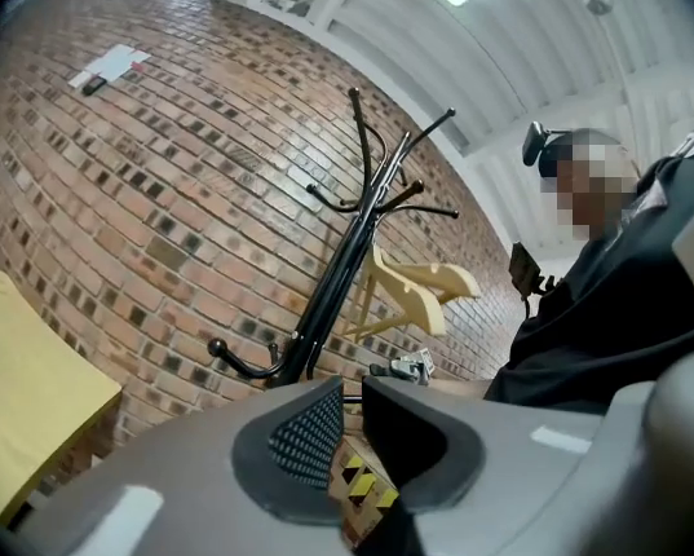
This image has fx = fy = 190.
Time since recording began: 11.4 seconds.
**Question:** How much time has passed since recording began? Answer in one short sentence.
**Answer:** 11.4 seconds have passed since recording began.

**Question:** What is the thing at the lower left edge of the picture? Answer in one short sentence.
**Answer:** It is a flat yellow surface with a straight edge.

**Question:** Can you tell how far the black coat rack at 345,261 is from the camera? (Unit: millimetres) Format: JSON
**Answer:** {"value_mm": 328}

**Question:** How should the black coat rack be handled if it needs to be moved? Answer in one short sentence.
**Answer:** Grip it by its central pole and keep it steady so it doesn't tip over.

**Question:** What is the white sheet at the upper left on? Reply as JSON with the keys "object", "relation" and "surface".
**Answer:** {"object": "white sheet", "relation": "on", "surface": "brick wall"}

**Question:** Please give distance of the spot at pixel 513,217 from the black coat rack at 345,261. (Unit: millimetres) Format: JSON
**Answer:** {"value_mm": 2258}

